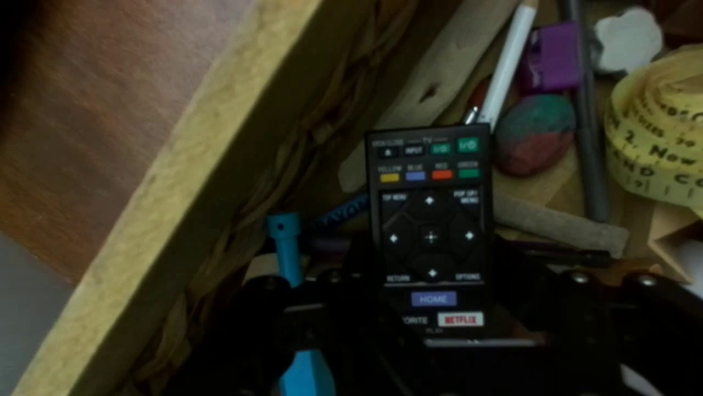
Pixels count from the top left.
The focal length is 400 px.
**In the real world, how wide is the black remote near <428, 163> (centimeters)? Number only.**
4

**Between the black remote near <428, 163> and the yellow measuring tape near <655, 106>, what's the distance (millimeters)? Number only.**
89

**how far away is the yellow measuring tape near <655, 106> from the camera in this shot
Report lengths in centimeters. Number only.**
15

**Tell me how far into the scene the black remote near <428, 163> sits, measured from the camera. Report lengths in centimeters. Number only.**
15

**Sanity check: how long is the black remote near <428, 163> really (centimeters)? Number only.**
8

